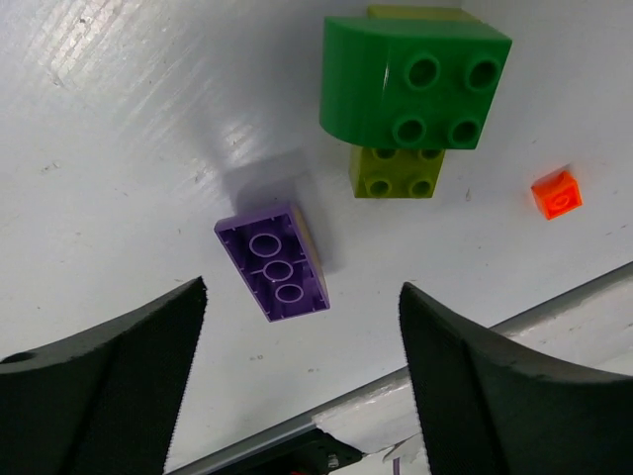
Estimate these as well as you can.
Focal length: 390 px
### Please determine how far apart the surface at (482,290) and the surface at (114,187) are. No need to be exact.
~0.20m

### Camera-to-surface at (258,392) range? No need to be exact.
~0.29m

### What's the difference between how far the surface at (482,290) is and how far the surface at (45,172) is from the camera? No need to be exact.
~0.07m

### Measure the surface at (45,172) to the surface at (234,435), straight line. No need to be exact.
~0.27m

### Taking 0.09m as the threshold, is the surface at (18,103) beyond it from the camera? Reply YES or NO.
YES

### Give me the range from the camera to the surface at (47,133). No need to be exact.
~0.14m

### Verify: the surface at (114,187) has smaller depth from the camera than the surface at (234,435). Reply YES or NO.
YES

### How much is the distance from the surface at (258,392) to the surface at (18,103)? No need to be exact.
~0.23m

